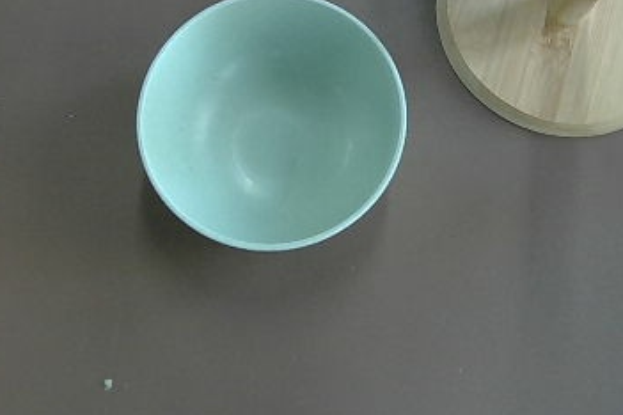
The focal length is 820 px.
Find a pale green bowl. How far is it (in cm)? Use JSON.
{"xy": [272, 100], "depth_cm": 45.5}
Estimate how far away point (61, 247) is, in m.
0.449
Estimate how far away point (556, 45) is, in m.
0.467
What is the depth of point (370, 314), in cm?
43.9
